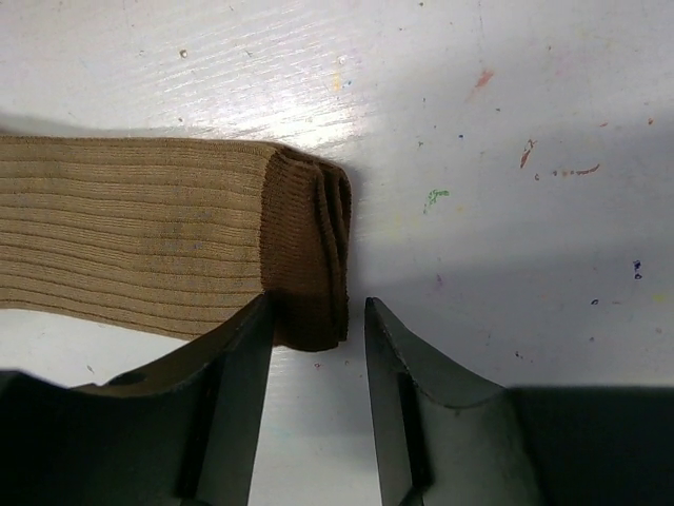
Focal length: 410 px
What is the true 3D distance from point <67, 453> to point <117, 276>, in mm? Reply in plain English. The straight-line distance between point <67, 453> and point <117, 276> is 147 mm.
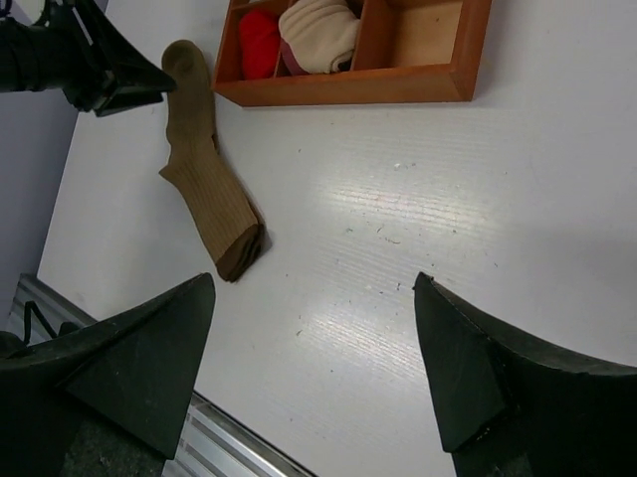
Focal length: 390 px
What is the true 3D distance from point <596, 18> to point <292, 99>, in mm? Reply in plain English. The straight-line distance between point <596, 18> and point <292, 99> is 257 mm.
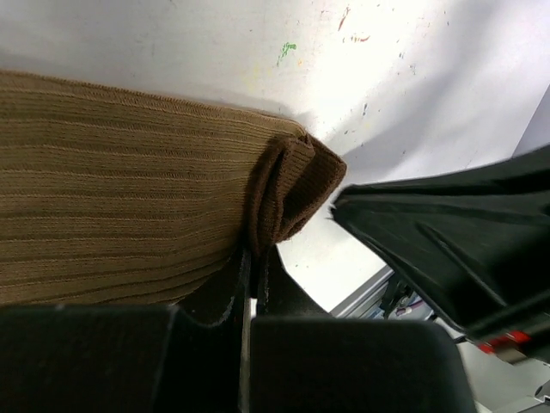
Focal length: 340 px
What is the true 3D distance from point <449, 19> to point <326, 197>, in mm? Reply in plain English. The straight-line distance between point <449, 19> and point <326, 197> is 137 mm.
